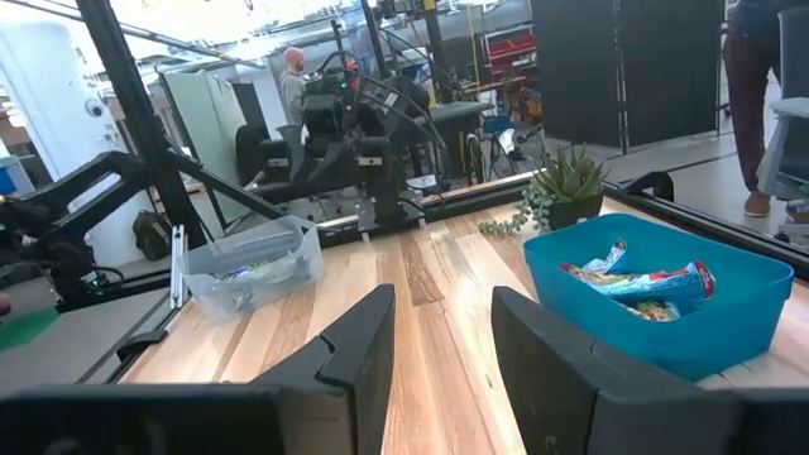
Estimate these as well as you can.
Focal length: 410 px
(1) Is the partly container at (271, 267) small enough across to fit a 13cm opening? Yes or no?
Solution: no
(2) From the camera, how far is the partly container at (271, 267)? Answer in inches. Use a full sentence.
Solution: Measured from the camera, the partly container at (271, 267) is 23.4in away.
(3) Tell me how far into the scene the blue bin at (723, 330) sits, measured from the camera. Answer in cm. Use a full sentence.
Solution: The blue bin at (723, 330) sits 28.5cm from the camera.
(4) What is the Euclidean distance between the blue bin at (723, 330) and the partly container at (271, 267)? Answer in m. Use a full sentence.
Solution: The real-world distance between the blue bin at (723, 330) and the partly container at (271, 267) is approximately 0.520m.
